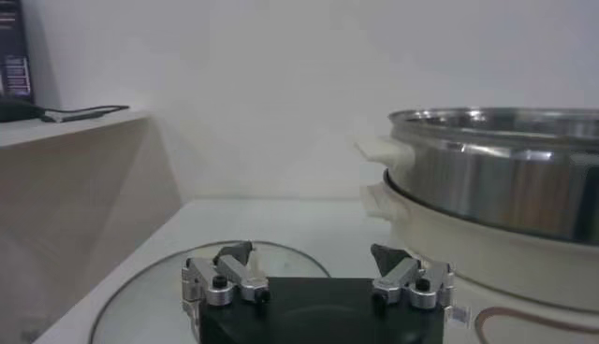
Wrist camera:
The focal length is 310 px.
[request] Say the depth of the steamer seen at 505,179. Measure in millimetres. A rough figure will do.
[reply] 219
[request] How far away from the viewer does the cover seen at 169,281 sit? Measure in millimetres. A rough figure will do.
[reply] 439
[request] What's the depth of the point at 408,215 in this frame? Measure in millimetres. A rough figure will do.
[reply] 301
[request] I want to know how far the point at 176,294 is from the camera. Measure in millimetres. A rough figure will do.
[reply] 413
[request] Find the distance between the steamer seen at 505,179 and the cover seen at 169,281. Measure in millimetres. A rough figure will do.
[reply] 428
